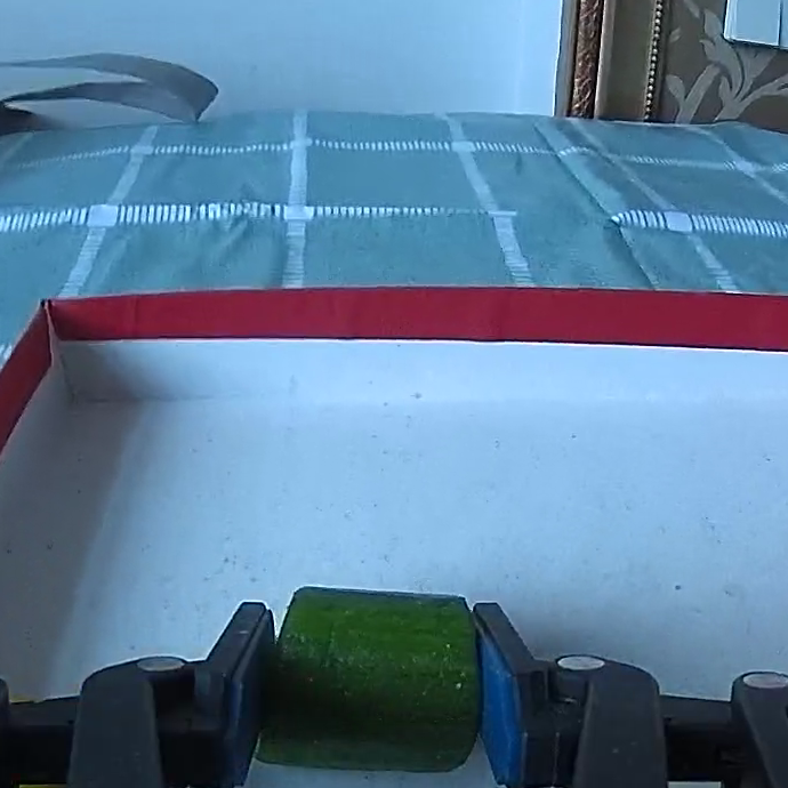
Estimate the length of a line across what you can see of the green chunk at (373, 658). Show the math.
Actual size ≈ 3.0 cm
Edge pixels: (365, 770), (378, 592)
Size in pixels = √((378 − 365)² + (770 − 592)²) = 178 px
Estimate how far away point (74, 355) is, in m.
0.24
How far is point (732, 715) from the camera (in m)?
0.09
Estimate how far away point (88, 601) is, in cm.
18.7
